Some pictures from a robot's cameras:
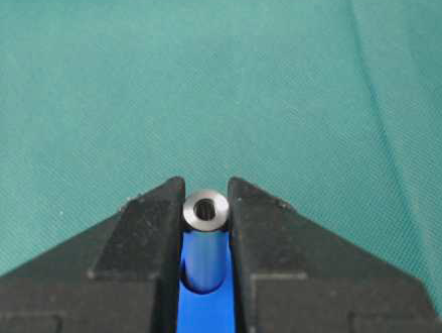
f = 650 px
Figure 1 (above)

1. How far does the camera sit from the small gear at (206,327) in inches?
7.0
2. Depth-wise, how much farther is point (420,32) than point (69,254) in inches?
7.4
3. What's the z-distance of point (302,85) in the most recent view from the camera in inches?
10.9
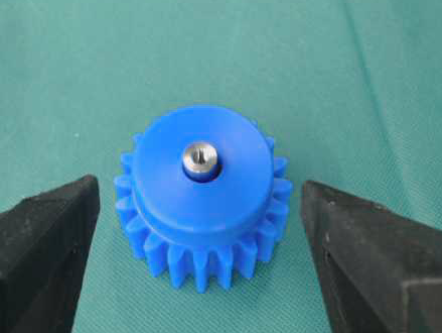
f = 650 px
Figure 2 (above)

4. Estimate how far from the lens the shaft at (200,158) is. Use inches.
8.7
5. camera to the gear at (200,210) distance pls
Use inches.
8.5
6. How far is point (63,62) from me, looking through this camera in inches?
11.7
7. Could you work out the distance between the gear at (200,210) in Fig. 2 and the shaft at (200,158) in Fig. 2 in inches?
0.7
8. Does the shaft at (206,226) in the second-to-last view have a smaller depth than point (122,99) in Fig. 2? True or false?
true
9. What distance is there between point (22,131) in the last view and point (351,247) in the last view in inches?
7.5
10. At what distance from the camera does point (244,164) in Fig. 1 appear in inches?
10.2
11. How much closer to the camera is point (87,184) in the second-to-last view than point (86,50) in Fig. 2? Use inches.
1.9
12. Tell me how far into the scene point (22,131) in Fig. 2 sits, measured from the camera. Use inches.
11.0
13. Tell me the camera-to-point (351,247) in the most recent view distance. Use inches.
5.1
